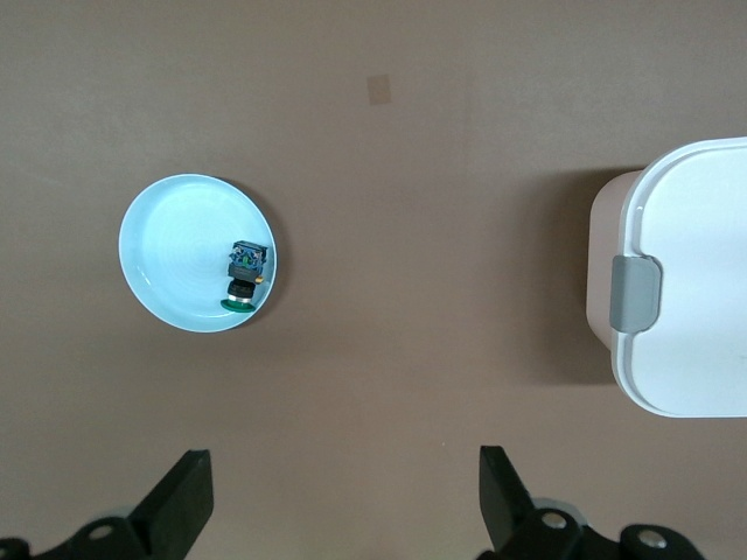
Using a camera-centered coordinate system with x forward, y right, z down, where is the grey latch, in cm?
(36.1, 20.8, -0.8)
